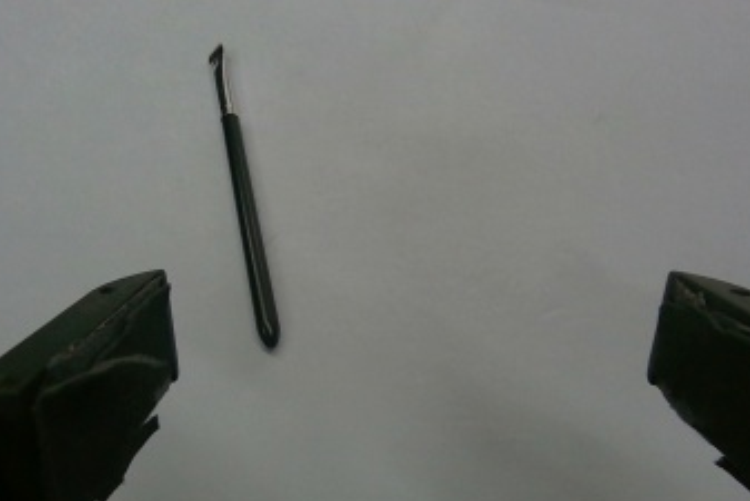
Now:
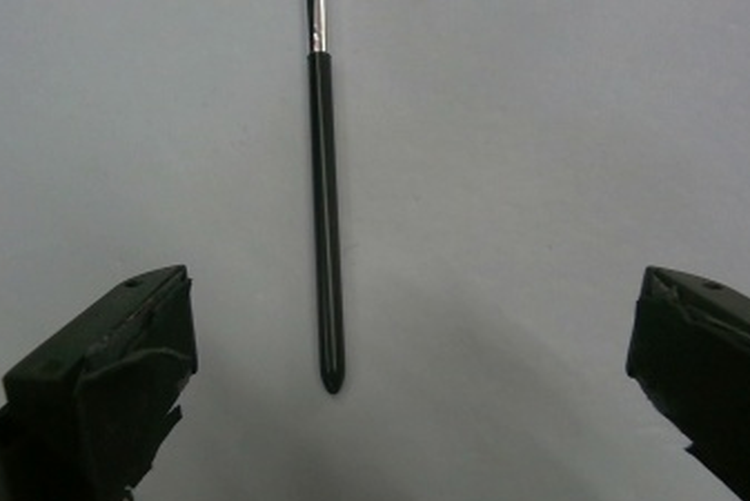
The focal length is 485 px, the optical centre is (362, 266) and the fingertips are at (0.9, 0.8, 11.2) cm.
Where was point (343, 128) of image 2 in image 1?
[254, 158]
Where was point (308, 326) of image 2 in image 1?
[244, 302]
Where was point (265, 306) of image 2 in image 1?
[207, 294]
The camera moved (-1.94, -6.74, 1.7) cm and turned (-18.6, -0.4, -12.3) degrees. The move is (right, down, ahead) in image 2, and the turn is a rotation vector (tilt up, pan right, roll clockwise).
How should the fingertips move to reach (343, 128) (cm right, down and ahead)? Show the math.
In image 1: (254, 158)
Lens distortion: small
With the camera's turn undone = (254, 158) rotated by (18.6, 0.4, 12.3) degrees = (290, -51)
Parallax in y = -51 − 128 = -179 px
Pixels from centre = -51 − 266 = -317 px
Depth = (focal length × move down − pixels from centre × move ahead) ÷ parallax = (485 × (-6.74) − (-317) × 1.7) ÷ (-179) = (-3268.9 − (-538.9)) ÷ (-179) = -2730 ÷ (-179) = 15.3 cm
Right of the camera = (x − centre x) × depth ÷ focal length = (343 − 362) × 15.3 ÷ 485 = -0.6 cm
Down from the camera = (y − centre y) × depth ÷ focal length = (128 − 266) × 15.3 ÷ 485 = -4.4 cm
From the fingertips = (right, down, depth) − fingertips = (-0.6, -4.4, 15.3) − (0.9, 0.8, 11.2) = (-1.5, -5.2, 4.1) cm
Between the fingers? no
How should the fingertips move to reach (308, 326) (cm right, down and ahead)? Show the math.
In image 1: (244, 302)
Lens distortion: small
With the camera's turn undone = (244, 302) rotated by (18.6, 0.4, 12.3) degrees = (255, 116)
Parallax in y = 116 − 326 = -210 px
Pixels from centre = 116 − 266 = -150 px
Depth = (focal length × move down − pixels from centre × move ahead) ÷ parallax = (485 × (-6.74) − (-150) × 1.7) ÷ (-210) = (-3268.9 − (-255)) ÷ (-210) = -3013.9 ÷ (-210) = 14.4 cm
Right of the camera = (x − centre x) × depth ÷ focal length = (308 − 362) × 14.4 ÷ 485 = -1.6 cm
Down from the camera = (y − centre y) × depth ÷ focal length = (326 − 266) × 14.4 ÷ 485 = 1.8 cm
From the fingertips = (right, down, depth) − fingertips = (-1.6, 1.8, 14.4) − (0.9, 0.8, 11.2) = (-2.5, 1.0, 3.2) cm
Between the fingers? no
